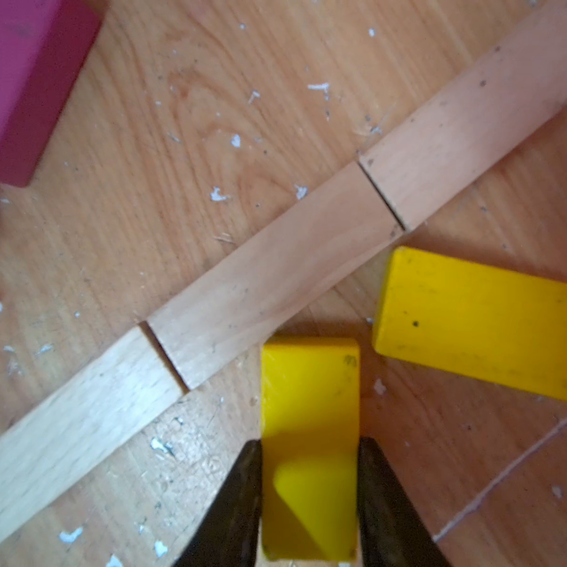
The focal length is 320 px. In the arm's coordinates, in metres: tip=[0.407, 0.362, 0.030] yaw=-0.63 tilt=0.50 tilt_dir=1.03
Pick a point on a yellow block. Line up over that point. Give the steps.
Yellow block: at (308, 388)
Where the gripper would land: (312, 457)
Error right in the picture ~ 0.000 m
Error up in the picture ~ 0.022 m
Picture right, in the arm's axes = (cos(yaw), sin(yaw)) = (cos(-0.63), sin(-0.63)) = (0.808, -0.589)
Picture up, in the arm's axes = (-sin(yaw), cos(yaw)) = (0.589, 0.808)
Move = error right * picture right + error up * picture up = 0.000 * (0.808, -0.589) + 0.022 * (0.589, 0.808) = (0.013, 0.018) m
Target = tip + move = (0.407, 0.362) + (0.013, 0.018) = (0.420, 0.380) m
Distance to move = sqrt(0.013**2 + 0.018**2) = 0.022 m
Already lined up (within 0.02 m)? 0.022 >= 0.02, so no
